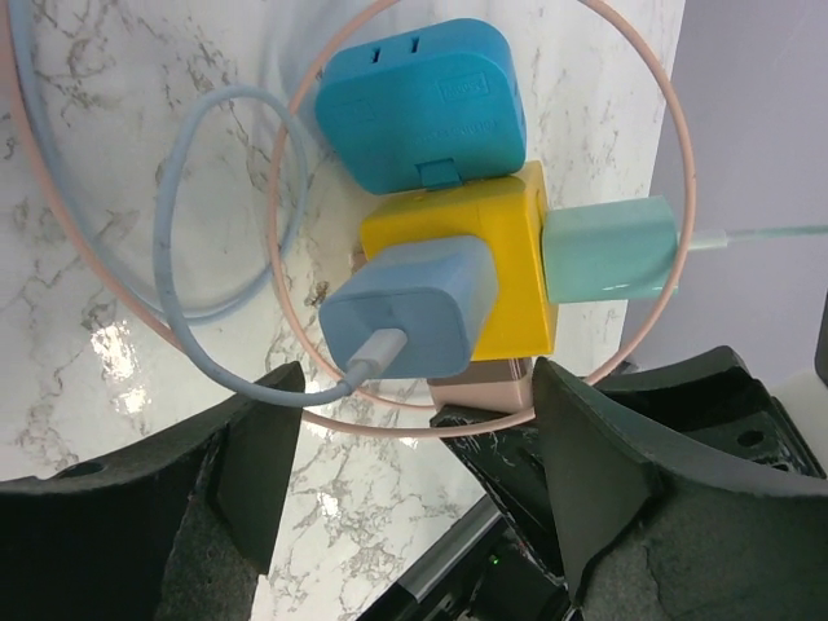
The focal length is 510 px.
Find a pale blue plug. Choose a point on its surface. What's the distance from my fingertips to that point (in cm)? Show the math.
Where the fingertips would meet: pixel (415, 376), depth ≈ 14.9 cm
Pale blue plug: pixel (430, 290), depth ≈ 12.9 cm
Ahead = object depth - fingertip depth = 12.9 - 14.9 = -2.0 cm
Right of the fingertips ≈ 0.4 cm
Down from the fingertips ≈ -2.4 cm
Straight-line distance = √(ahead² + right² + down²) = √((-2.0)² + 0.4² + (-2.4)²) = 3.1 cm
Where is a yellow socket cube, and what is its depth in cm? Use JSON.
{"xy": [501, 210], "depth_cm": 15.9}
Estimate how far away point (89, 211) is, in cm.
13.8
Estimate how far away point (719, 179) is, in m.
0.458
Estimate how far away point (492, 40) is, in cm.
14.6
